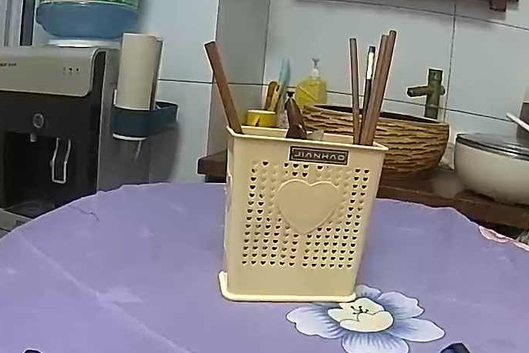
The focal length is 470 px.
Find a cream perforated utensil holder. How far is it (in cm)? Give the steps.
Location: (300, 199)
Edges: (226, 212), (368, 221)
Apparent size = sqrt((368 - 226)**2 + (221 - 212)**2) = 142 px
True size ~ 13.3 cm
Depth = focal length * true size / apparent size = 470 * 13.3 / 142 = 44.0 cm
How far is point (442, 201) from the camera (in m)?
0.958
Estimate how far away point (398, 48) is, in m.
1.331
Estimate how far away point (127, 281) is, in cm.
44.7
